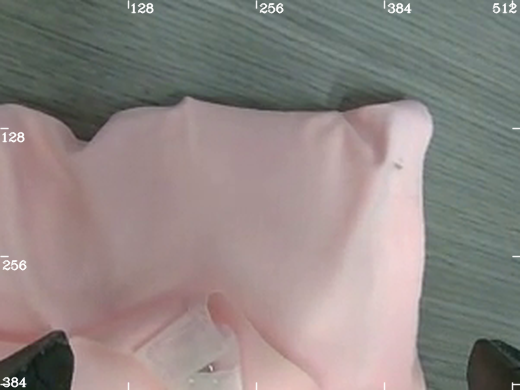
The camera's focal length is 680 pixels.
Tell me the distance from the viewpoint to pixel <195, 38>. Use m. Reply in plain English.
It's about 0.195 meters away.

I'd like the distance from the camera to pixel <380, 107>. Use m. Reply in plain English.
Pixel <380, 107> sits about 0.204 meters away.

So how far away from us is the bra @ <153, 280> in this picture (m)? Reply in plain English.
Roughly 0.181 meters from the viewpoint.

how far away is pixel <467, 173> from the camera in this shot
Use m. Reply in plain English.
It's roughly 0.227 meters from the lens.

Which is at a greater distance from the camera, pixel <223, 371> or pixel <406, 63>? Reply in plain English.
I think pixel <406, 63>.

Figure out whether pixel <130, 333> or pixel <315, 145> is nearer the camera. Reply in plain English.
Closer: pixel <130, 333>

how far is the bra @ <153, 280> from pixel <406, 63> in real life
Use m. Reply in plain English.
About 0.103 meters.

